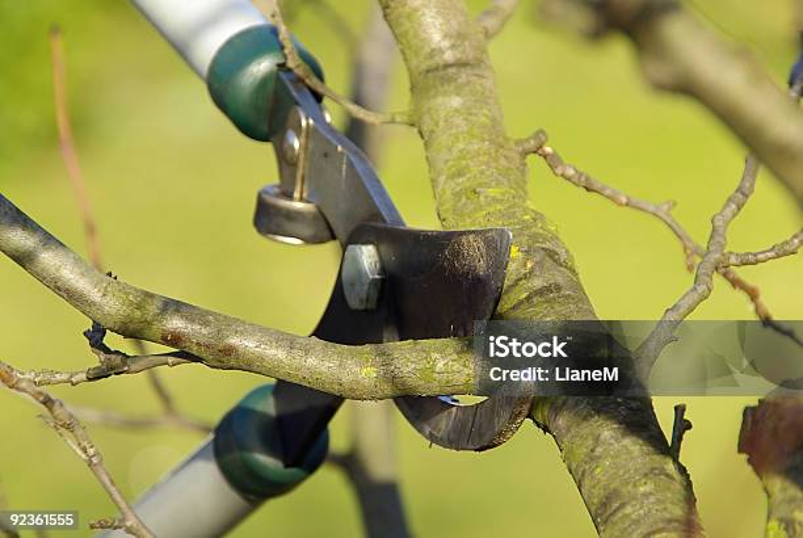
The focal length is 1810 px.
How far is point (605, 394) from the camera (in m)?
0.532
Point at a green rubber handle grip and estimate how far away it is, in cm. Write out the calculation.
Location: (253, 80)
Opposite edges: (249, 137), (256, 26)
Size in pixels = √((256 − 249)² + (137 − 26)²) = 111 px
Real size ≈ 4.3 cm
Depth = focal length × real size ÷ size in pixels = 1810 × 4.3 ÷ 111 = 70.1 cm
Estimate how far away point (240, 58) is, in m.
0.699
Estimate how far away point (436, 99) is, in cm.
65.9
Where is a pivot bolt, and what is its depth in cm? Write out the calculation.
Location: (361, 276)
Opposite edges: (361, 244), (362, 309)
Size in pixels = √((362 − 361)² + (309 − 244)²) = 65 px
Real size ≈ 2.2 cm
Depth = focal length × real size ÷ size in pixels = 1810 × 2.2 ÷ 65 = 61.3 cm
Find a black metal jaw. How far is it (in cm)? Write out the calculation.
Location: (378, 277)
Opposite edges: (278, 78), (467, 448)
Size in pixels = √((467 − 278)² + (448 − 78)²) = 415 px
Real size ≈ 14.5 cm
Depth = focal length × real size ÷ size in pixels = 1810 × 14.5 ÷ 415 = 63.2 cm
